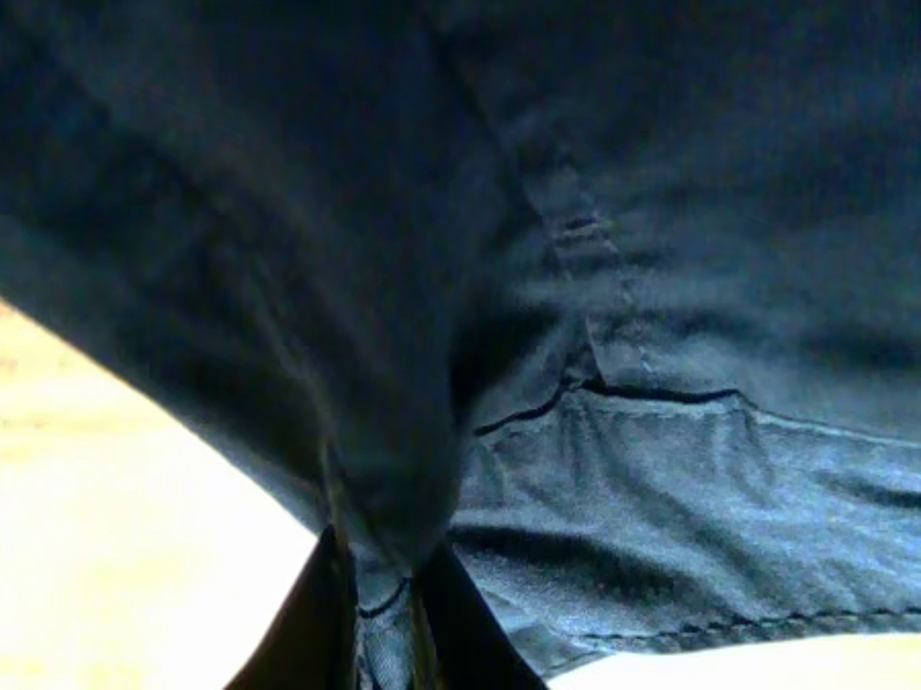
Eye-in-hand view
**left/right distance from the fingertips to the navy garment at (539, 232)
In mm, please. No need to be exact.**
Right by 18 millimetres.

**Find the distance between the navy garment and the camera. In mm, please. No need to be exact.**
About 75 millimetres.

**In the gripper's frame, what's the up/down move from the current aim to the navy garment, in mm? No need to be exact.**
Up by 48 millimetres.

